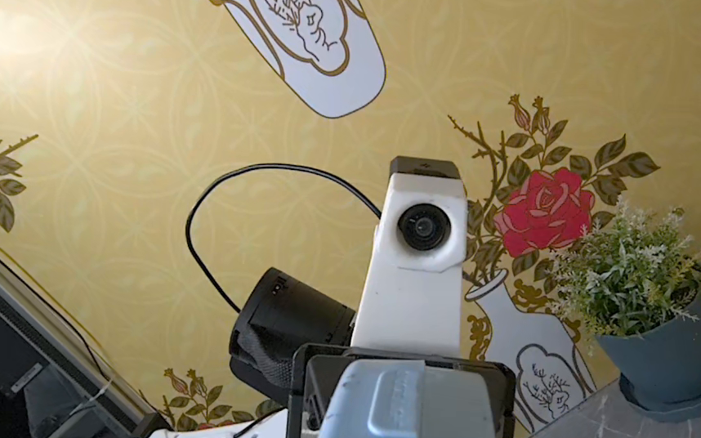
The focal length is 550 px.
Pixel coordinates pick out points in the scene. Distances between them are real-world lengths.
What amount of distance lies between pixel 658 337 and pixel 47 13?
2.343 ft

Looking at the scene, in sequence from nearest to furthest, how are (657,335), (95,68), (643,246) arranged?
(657,335) < (643,246) < (95,68)

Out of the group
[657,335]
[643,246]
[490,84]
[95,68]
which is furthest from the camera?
[490,84]

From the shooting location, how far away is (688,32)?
69.0 cm

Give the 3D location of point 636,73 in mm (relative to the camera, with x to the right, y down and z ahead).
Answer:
(353, -160, 696)

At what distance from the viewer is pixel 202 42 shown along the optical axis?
2.102 feet

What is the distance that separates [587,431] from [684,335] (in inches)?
7.10

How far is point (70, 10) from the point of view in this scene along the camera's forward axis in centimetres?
62.1

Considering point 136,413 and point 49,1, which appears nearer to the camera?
point 49,1

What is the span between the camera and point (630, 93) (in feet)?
2.293

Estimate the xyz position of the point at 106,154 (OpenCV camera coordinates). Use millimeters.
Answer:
(-277, -64, 656)

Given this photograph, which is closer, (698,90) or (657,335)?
(657,335)

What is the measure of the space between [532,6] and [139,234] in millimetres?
525

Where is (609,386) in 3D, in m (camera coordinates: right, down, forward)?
(0.350, 0.212, 0.711)

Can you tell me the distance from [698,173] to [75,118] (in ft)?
2.537

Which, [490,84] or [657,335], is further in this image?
[490,84]

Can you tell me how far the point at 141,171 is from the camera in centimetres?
66.5

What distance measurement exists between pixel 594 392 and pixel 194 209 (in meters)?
0.611

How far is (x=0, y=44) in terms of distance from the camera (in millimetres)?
621

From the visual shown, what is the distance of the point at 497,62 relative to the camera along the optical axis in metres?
0.678

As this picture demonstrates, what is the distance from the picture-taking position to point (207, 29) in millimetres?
638

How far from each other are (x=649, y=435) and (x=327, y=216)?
452mm

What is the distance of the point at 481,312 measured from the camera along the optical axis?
749 mm
